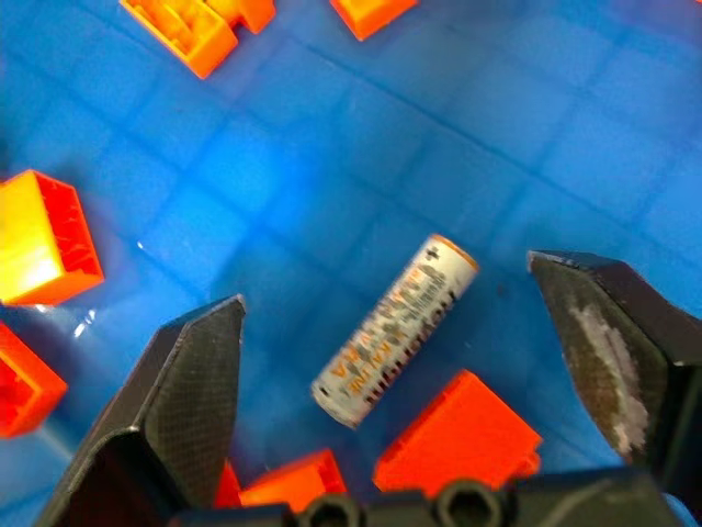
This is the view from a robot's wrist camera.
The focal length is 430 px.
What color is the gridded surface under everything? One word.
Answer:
Blue
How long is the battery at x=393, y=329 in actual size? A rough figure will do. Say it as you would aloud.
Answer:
fifty millimetres
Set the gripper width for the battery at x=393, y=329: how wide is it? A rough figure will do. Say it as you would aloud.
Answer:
fourteen millimetres
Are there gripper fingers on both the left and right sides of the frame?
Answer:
Yes, there's a dark finger on each side.
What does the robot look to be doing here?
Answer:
Picking up a small battery
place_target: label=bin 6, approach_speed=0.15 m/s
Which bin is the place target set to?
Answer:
Bin 6
